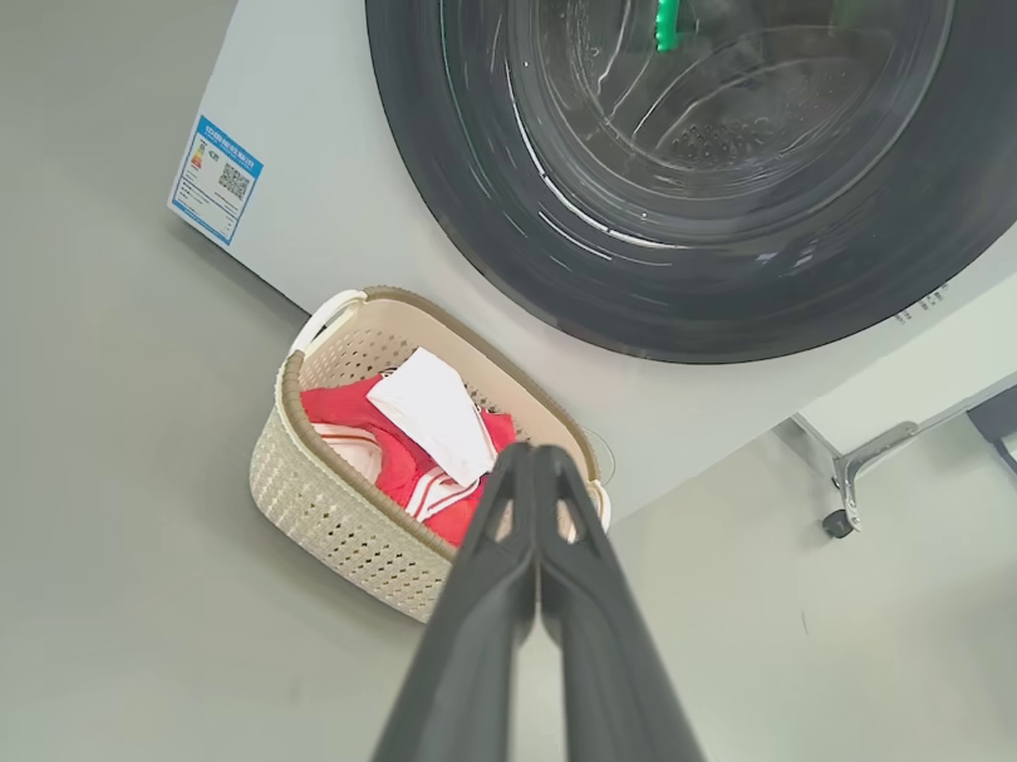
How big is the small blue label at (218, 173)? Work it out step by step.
Actual span ≈ 8.6 cm
Edges: (198, 223), (232, 140)
Apparent span = √((232 - 198)² + (223 - 140)²) = 90 px
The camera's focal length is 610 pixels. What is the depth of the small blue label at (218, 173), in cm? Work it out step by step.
Depth = focal length · actual span / apparent span = 610 · 8.6 / 90 = 58.3 cm
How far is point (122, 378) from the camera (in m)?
0.469
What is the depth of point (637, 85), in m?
0.495
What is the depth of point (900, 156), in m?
0.424
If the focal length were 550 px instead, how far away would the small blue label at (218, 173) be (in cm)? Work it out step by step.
Depth = focal length · actual span / apparent span = 550 · 8.6 / 90 = 52.6 cm
